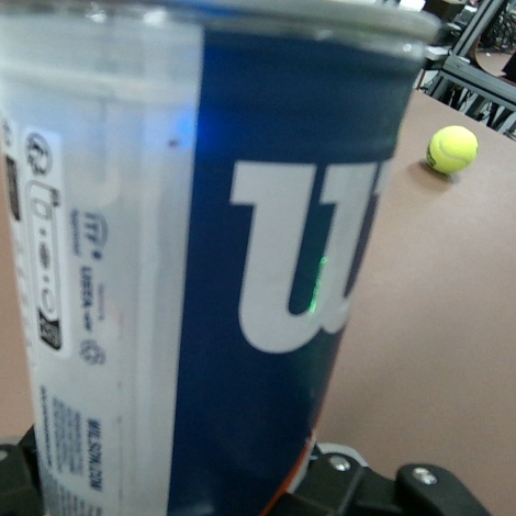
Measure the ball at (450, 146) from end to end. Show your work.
Actual size ≈ 6.6 cm
Edges: (441, 129), (461, 168)
Size in the image = √((461 - 441)² + (168 - 129)²) = 44 px
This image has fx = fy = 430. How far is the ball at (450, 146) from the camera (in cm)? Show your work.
Distance = focal length · actual size / size in the image = 430 · 6.6 / 44 = 64.5 cm
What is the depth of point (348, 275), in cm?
7.4
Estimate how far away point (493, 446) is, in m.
0.305
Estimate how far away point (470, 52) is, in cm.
143.3
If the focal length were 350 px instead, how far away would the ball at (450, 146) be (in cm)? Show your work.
Distance = focal length · actual size / size in the image = 350 · 6.6 / 44 = 52.5 cm
